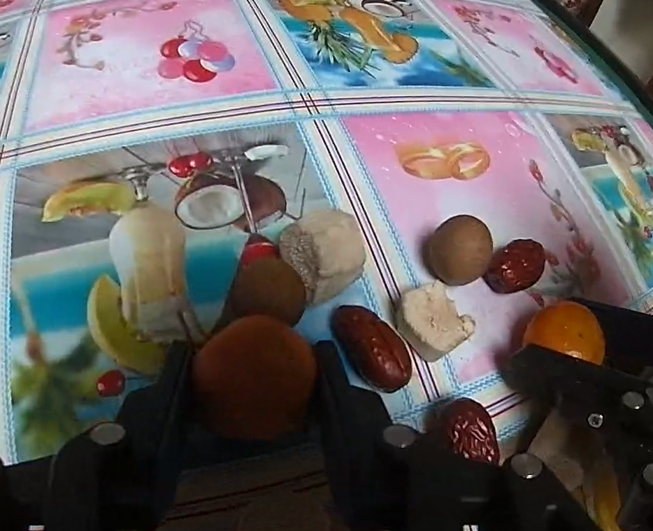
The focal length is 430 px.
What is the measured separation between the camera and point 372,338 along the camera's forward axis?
0.13m

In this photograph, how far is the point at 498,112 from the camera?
0.23m

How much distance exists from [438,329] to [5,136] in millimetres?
197

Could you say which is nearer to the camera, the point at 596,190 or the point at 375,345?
the point at 375,345

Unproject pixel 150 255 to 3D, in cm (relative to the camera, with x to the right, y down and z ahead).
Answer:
(-6.0, -0.3, 13.9)

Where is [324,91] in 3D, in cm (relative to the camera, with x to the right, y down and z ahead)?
(0.1, -8.4, 19.9)

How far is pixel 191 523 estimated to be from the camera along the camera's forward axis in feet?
0.33

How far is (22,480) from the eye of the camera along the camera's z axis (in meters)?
0.06

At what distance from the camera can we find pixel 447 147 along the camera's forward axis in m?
0.20

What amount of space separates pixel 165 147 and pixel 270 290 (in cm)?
8.3

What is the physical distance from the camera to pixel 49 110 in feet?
0.53

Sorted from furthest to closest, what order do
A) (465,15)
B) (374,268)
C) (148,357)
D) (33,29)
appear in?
(465,15) → (33,29) → (374,268) → (148,357)

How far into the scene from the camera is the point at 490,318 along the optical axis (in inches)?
6.16

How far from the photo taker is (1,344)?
109mm

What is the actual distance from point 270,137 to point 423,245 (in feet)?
0.25

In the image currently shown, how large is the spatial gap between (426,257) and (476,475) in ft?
0.33

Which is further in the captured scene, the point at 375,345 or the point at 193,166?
the point at 193,166

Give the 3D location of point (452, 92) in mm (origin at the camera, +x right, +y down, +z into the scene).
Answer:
(75, -97, 226)

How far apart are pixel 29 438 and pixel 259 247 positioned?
0.10 m

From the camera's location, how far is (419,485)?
0.224 ft

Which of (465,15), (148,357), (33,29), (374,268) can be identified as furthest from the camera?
(465,15)

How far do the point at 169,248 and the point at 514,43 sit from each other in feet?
1.02

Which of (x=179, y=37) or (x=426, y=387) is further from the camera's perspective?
(x=179, y=37)
